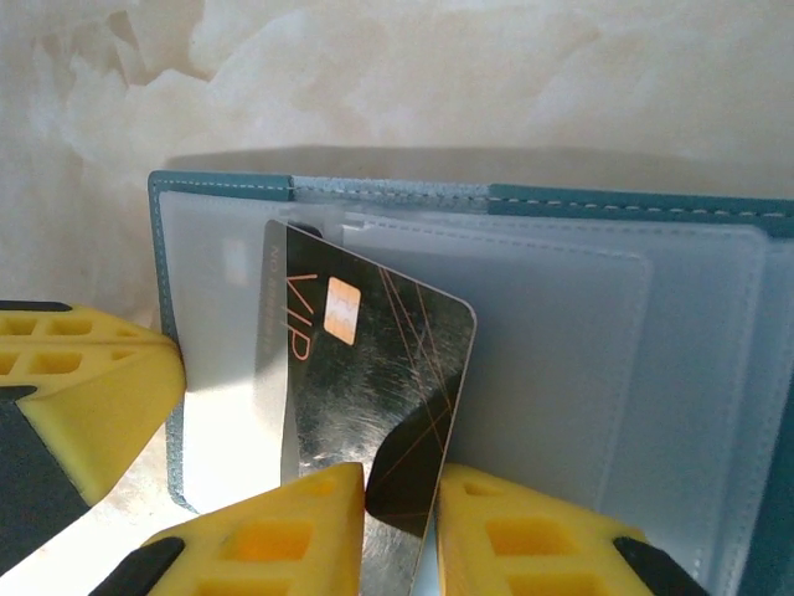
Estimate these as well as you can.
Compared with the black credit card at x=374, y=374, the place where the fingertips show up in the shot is lower.
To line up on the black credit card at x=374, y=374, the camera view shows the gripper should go up.
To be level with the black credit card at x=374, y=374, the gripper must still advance 0.5 inches.
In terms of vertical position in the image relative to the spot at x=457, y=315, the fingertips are further down.
